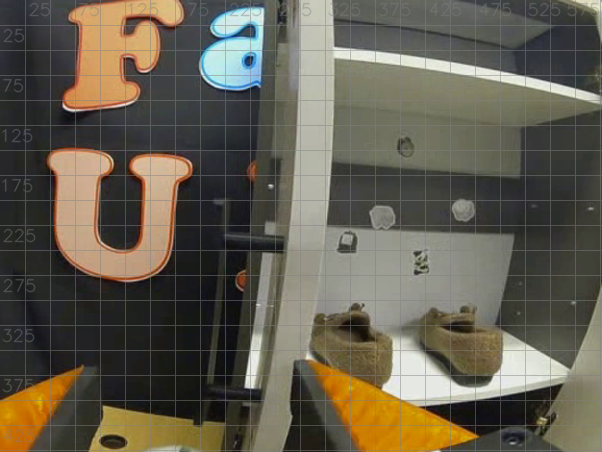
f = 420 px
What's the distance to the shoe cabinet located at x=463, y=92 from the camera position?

Roughly 0.559 m.

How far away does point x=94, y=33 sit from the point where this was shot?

Roughly 0.764 m.

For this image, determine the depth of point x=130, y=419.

Roughly 0.786 m.

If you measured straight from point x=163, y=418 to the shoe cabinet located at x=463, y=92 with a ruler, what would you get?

Roughly 0.959 m.

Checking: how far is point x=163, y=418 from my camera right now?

Roughly 0.825 m.

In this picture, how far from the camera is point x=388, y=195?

Roughly 0.722 m.

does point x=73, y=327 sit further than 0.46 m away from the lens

Yep.

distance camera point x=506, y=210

Roughly 0.756 m.

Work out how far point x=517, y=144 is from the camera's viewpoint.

Roughly 0.743 m.

